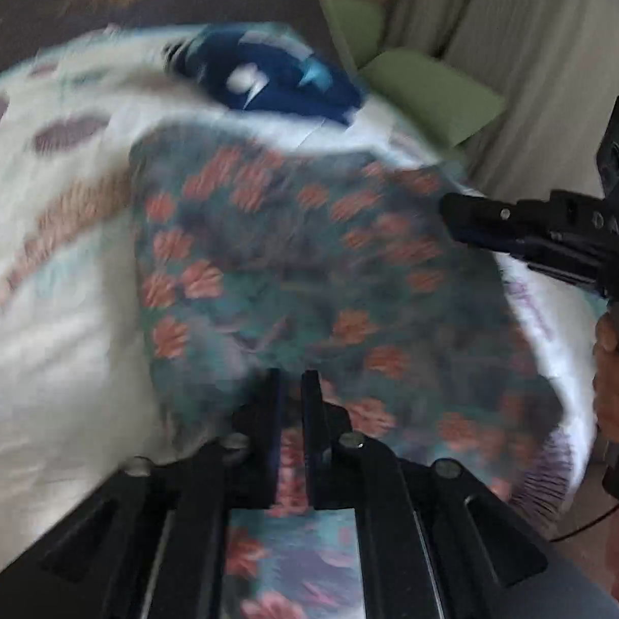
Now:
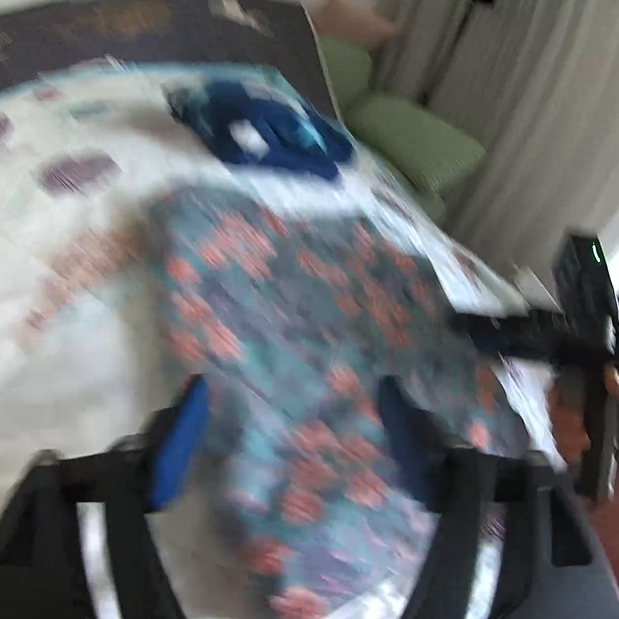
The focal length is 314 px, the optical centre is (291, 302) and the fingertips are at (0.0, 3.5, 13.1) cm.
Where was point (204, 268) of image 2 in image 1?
[187, 204]
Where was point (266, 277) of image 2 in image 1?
[260, 212]
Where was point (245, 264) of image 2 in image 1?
[236, 198]
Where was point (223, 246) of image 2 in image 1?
[211, 181]
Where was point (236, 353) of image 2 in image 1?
[219, 296]
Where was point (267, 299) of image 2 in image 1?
[259, 235]
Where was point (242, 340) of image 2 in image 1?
[227, 281]
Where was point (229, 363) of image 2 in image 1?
[210, 307]
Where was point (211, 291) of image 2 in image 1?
[194, 228]
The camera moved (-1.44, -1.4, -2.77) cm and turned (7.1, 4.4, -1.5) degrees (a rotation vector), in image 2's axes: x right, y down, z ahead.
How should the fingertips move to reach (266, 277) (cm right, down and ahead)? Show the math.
In image 1: (260, 212)
Lens distortion: small
Without the rotation = (260, 212) rotated by (-7.1, -4.4, 1.5) degrees = (238, 251)
Parallax in x = 238 - 266 = -28 px
Pixels from centre = 238 - 291 = -53 px
Depth = (focal length * move right - pixels from centre * move ahead) / parallax = (314 * (-1.44) - (-53) * (-2.77)) / (-28) = (-452.16 - 146.81) / (-28) = -598.97 / (-28) = 21.4 cm
Right of the camera = (x - centre x) * depth / focal length = (266 - 291) * 21.4 / 314 = -1.7 cm
Down from the camera = (y - centre y) * depth / focal length = (277 - 302) * 21.4 / 314 = -1.7 cm
From the fingertips = (right, down, depth) - fingertips = (-1.7, -1.7, 21.4) - (0.0, 3.5, 13.1) = (-1.7, -5.2, 8.3) cm
Would the fingertips close on that exact spot? no
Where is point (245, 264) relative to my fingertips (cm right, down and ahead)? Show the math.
In image 1: (236, 198)
Lens distortion: small
Without the rotation = (236, 198) rotated by (-7.1, -4.4, 1.5) degrees = (215, 237)
Parallax in x = 215 - 245 = -30 px
Pixels from centre = 215 - 291 = -76 px
Depth = (focal length * move right - pixels from centre * move ahead) / parallax = (314 * (-1.44) - (-76) * (-2.77)) / (-30) = (-452.16 - 210.52) / (-30) = -662.68 / (-30) = 22.1 cm
Right of the camera = (x - centre x) * depth / focal length = (245 - 291) * 22.1 / 314 = -3.2 cm
Down from the camera = (y - centre y) * depth / focal length = (264 - 302) * 22.1 / 314 = -2.7 cm
From the fingertips = (right, down, depth) - fingertips = (-3.2, -2.7, 22.1) - (0.0, 3.5, 13.1) = (-3.2, -6.2, 9.0) cm
Would the fingertips close on that exact spot? no
